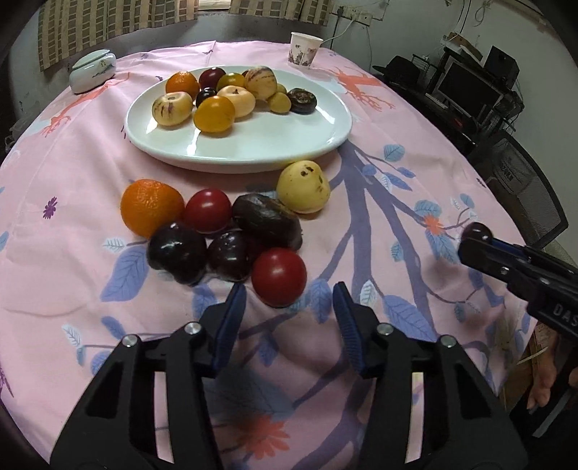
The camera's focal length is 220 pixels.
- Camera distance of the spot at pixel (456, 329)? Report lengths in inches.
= 5
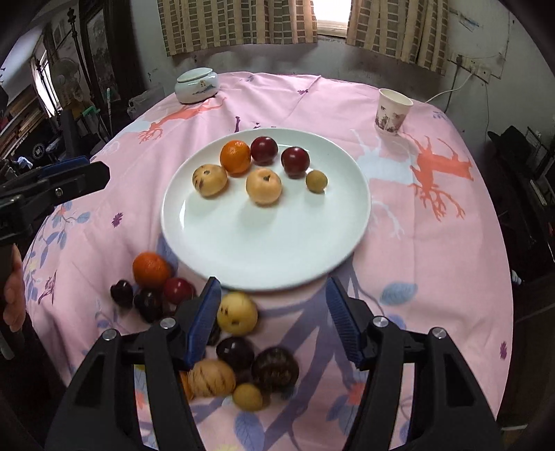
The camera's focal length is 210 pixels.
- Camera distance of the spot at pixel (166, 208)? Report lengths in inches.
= 9
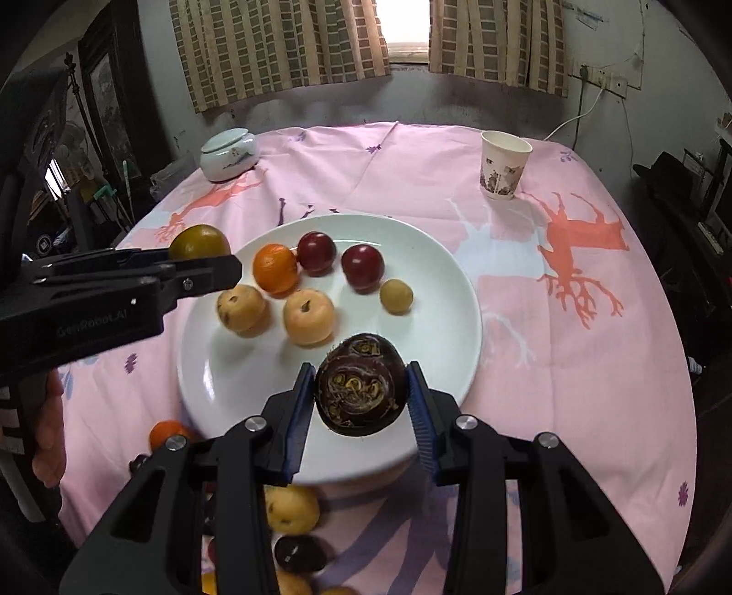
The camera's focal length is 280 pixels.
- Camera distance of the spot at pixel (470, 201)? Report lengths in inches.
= 13
